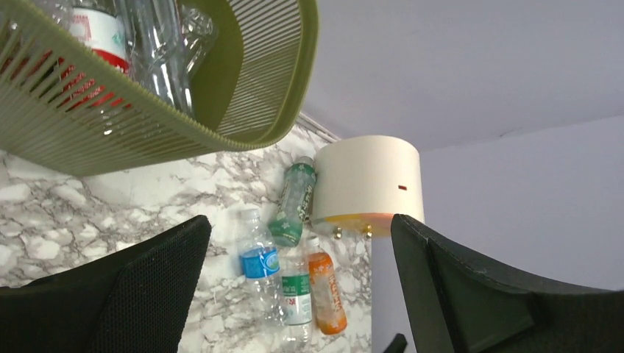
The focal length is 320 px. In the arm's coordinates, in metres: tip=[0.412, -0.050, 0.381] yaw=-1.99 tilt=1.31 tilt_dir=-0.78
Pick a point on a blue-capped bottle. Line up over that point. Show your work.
Blue-capped bottle: at (256, 246)
Where the gripper would land: (46, 246)
Offset right in the image ≈ 0.292 m
Offset up in the image ≈ 0.012 m
Image right, in the arm's axes = (cos(yaw), sin(yaw)) = (cos(-1.99), sin(-1.99)) = (-0.407, -0.913)
Image up, in the arm's axes = (-sin(yaw), cos(yaw)) = (0.913, -0.407)
Move = offset right × image right + offset up × image up = 0.292 × (-0.407, -0.913) + 0.012 × (0.913, -0.407) = (-0.108, -0.271) m
Goal = tip + move = (0.412, -0.050) + (-0.108, -0.271) = (0.304, -0.321) m
Distance to move = √((-0.108)² + (-0.271)²) = 0.292 m
Lined up already (within 0.02 m)? 0.292 ≥ 0.02, so no
